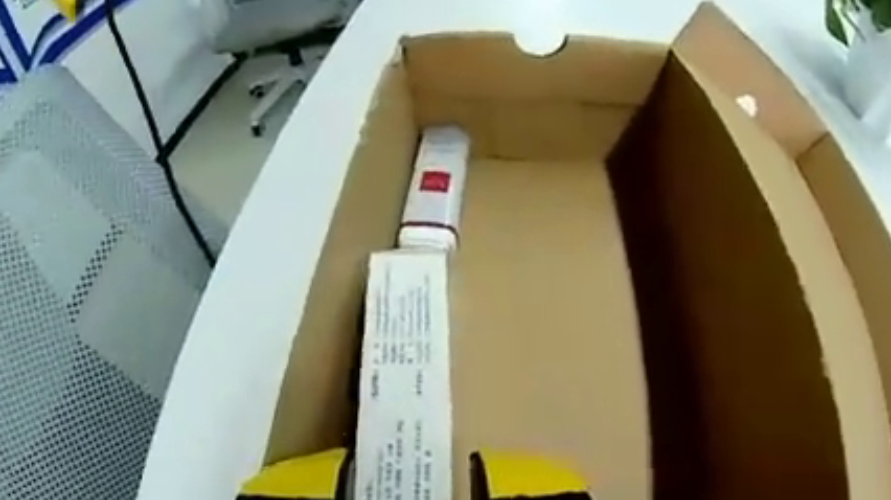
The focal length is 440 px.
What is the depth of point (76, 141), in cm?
18.3
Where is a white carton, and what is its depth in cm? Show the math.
Position in the image: (402, 440)
Opposite edges: (357, 427), (449, 430)
Apparent size = sqrt((449 - 357)**2 + (430 - 427)**2) = 92 px
True size ~ 2.6 cm
Distance = focal length * true size / apparent size = 440 * 2.6 / 92 = 12.4 cm
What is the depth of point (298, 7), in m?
1.42
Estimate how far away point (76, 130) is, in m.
0.18
